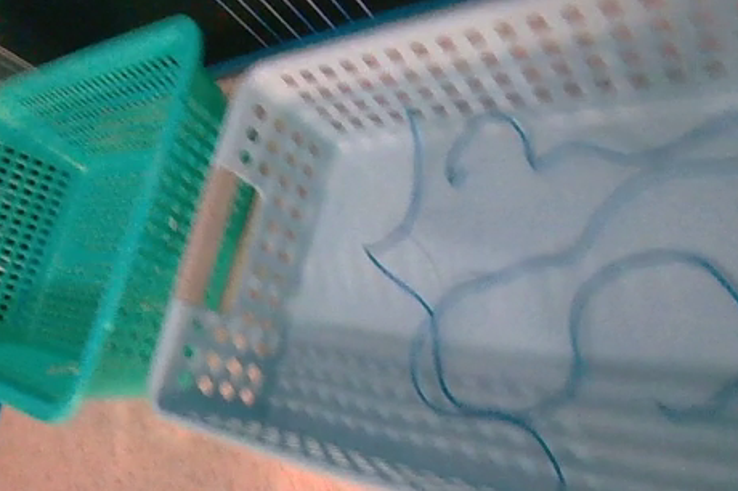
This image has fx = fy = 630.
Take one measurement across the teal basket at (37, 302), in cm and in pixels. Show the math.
Actual size ≈ 26.1 cm
Opposite edges: (9, 403), (112, 40)
Size in pixels = √((112 − 9)² + (403 − 40)²) = 377 px
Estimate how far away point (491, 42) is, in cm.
28.4
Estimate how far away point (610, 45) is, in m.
0.265
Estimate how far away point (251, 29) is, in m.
0.510
